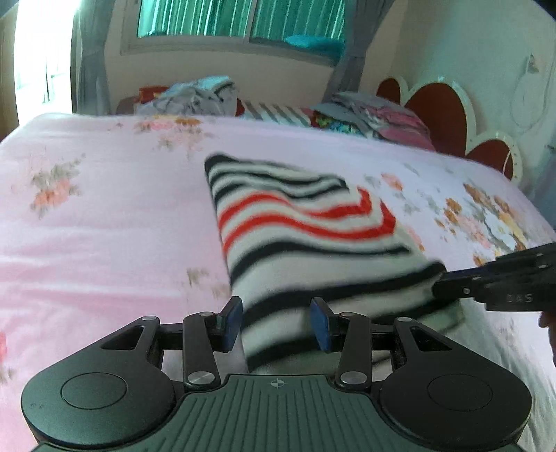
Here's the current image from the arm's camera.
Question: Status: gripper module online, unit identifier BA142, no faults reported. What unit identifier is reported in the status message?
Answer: The identifier is BA142.

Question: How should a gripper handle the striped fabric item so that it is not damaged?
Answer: It should pinch the fabric gently near an edge and lift slowly to avoid snagging or stretching it.

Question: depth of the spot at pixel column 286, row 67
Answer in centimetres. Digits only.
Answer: 161.7

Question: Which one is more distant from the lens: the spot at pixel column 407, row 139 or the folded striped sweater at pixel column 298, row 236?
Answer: spot at pixel column 407, row 139

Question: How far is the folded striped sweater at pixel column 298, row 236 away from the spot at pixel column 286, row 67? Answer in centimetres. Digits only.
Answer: 188.8

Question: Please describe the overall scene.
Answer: A striped fabric item lies on a table with a pale, patterned surface, and black gripper parts are visible in the foreground. Chairs stand around the far side of the table. Windows with curtains can be seen in the background.

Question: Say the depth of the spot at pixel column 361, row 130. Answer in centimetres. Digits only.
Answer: 118.7

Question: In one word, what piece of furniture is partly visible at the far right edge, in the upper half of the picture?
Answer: Chair

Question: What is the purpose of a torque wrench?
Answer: A torque wrench is used to tighten a fastener to a specified torque.

